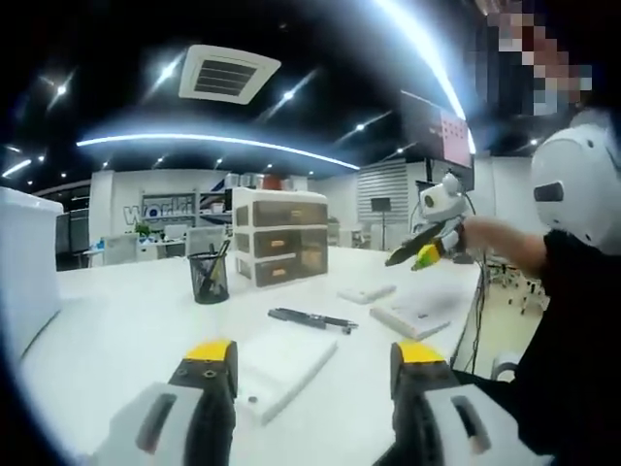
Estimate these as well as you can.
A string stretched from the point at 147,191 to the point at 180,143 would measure 1.6 metres.
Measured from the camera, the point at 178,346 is 0.2 metres away.
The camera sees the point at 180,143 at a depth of 3.2 metres.
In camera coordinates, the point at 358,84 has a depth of 2.1 metres.
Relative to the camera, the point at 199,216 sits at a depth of 4.5 metres.
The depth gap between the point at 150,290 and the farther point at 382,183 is 4.8 metres.
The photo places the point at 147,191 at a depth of 3.7 metres.
